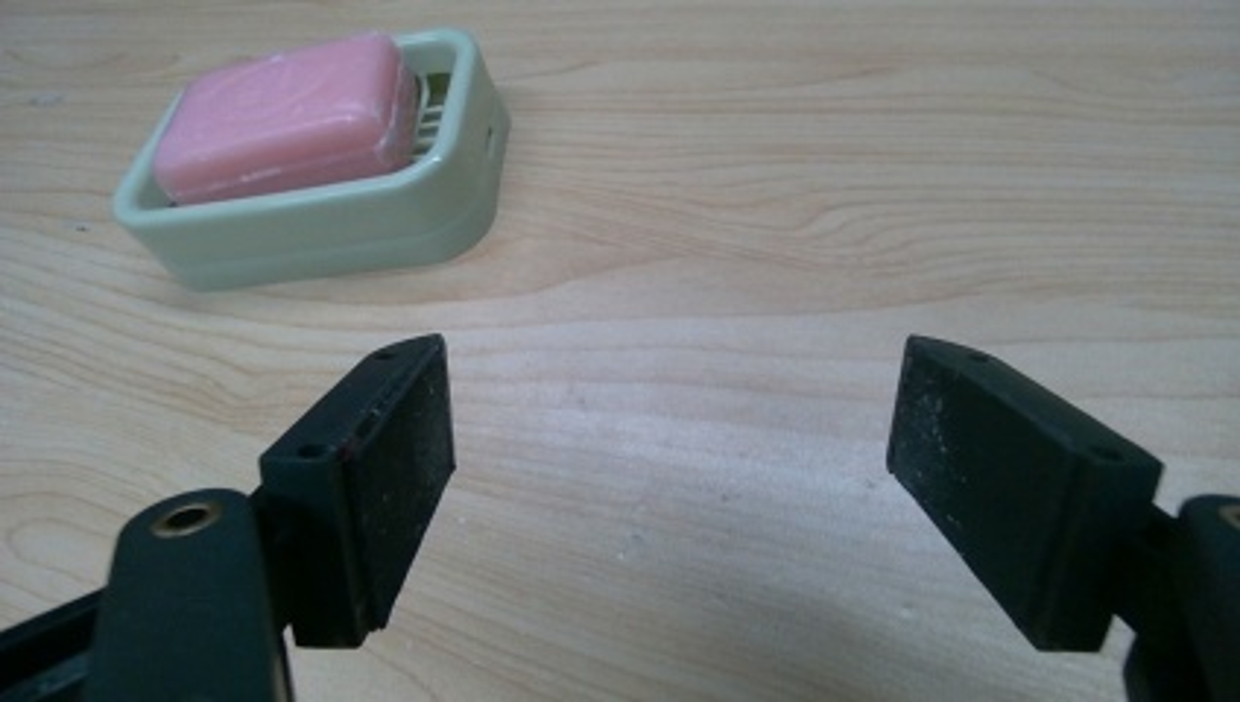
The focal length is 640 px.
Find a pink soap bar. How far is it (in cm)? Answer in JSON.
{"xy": [290, 121], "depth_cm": 19.2}
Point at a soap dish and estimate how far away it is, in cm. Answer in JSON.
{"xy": [402, 217], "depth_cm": 19.4}
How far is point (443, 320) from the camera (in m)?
0.196
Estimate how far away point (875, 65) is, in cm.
22.7
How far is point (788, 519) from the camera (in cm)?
14.5
